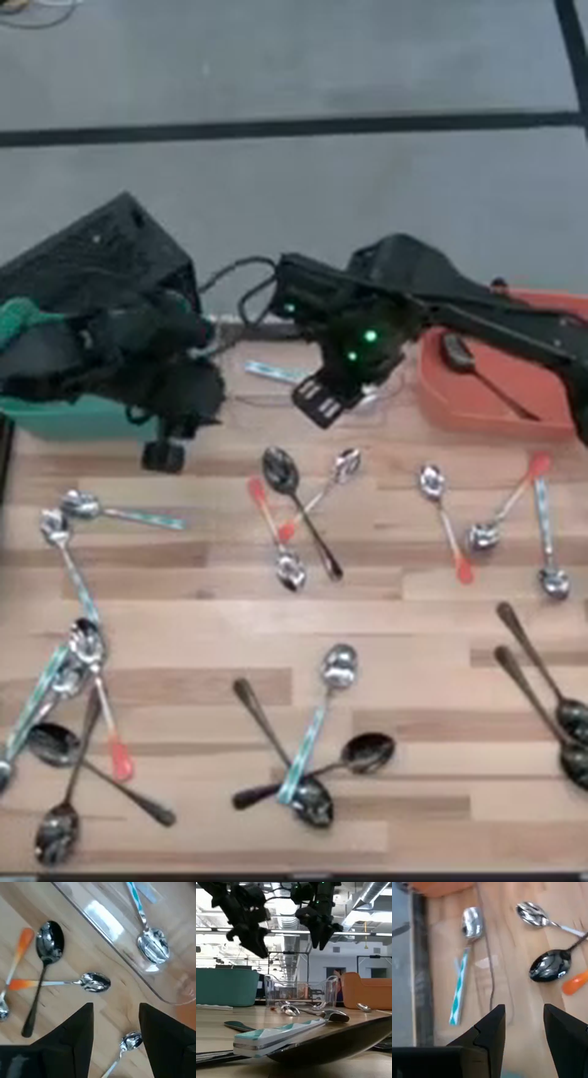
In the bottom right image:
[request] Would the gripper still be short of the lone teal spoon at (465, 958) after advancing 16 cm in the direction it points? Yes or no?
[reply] yes
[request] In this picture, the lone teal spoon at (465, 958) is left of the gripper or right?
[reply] left
